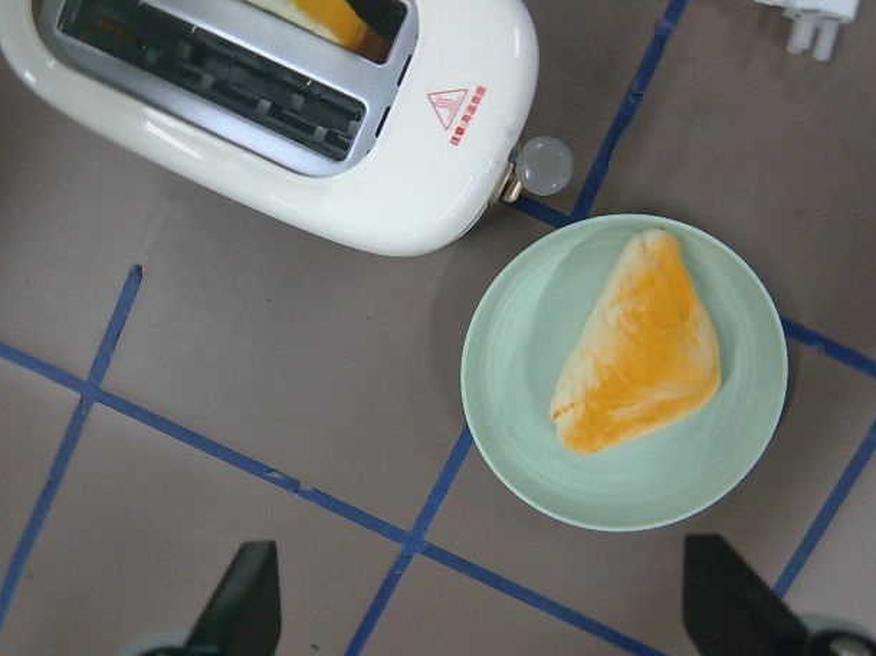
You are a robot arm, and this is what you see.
Where in the image can you see a small grey knob?
(547, 161)
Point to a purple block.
I can't find the purple block in this picture.
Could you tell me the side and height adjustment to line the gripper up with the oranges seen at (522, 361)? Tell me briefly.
No oranges in view, so I can't say.
